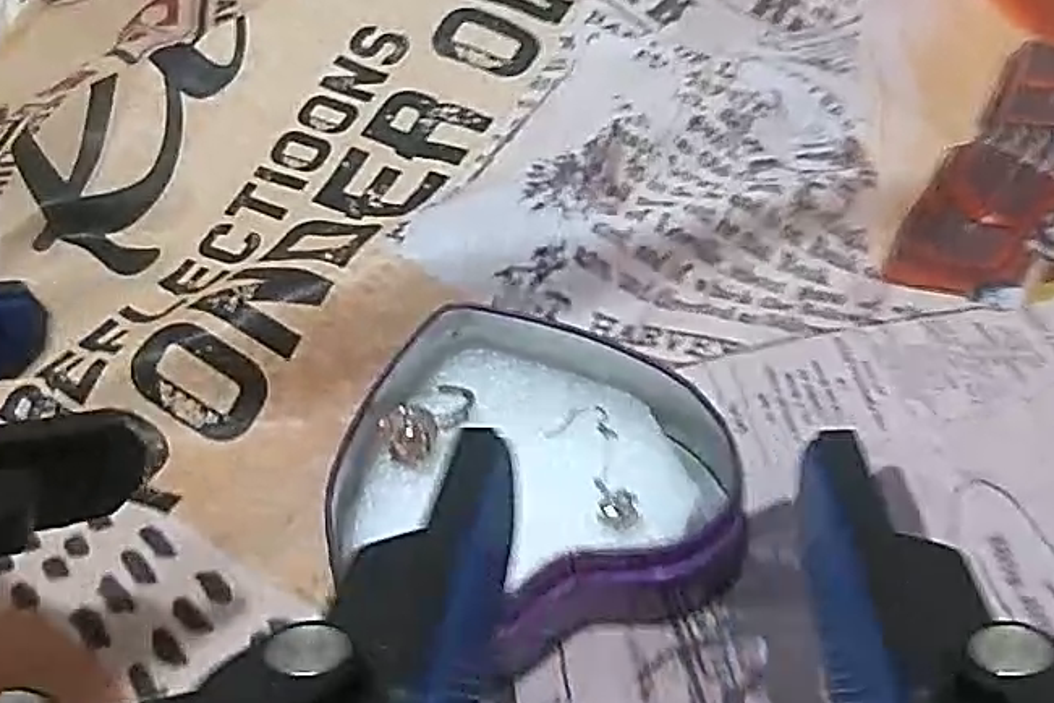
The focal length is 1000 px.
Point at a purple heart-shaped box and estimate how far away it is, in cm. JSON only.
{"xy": [627, 577], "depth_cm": 21.8}
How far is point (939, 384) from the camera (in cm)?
28.8
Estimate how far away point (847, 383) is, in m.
0.288
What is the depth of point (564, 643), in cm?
22.7
